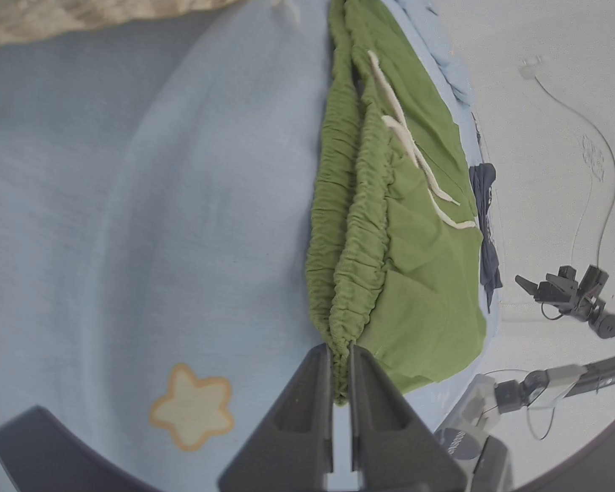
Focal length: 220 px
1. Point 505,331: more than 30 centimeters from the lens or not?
yes
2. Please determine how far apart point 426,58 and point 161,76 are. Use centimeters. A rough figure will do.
They're about 65 centimeters apart.
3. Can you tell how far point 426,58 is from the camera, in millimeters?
Maybe 398 millimeters.
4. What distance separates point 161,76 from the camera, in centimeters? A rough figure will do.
It's roughly 7 centimeters from the lens.
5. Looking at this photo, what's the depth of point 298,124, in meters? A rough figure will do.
0.11 meters from the camera.
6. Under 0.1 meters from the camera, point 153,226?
yes
